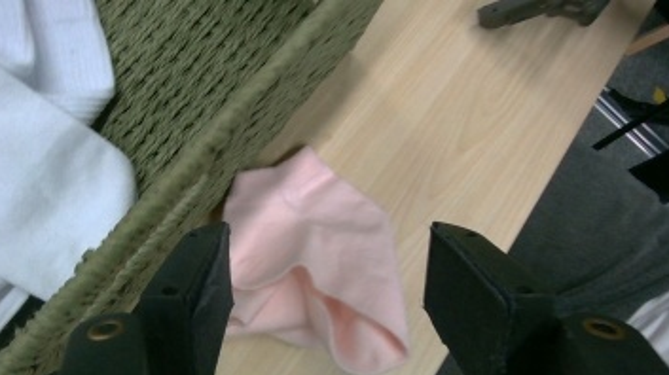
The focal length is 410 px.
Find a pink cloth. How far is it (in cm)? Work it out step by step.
Location: (319, 296)
Edges: (311, 150), (317, 345)
Apparent size = sqrt((317 - 311)^2 + (345 - 150)^2) = 195 px
True size: about 12.0 cm
Distance = focal length * true size / apparent size = 410 * 12.0 / 195 = 25.2 cm
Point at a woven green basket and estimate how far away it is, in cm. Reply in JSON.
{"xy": [220, 61], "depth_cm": 25.0}
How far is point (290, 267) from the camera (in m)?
0.25
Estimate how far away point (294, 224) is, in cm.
25.4
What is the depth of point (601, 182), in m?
0.39
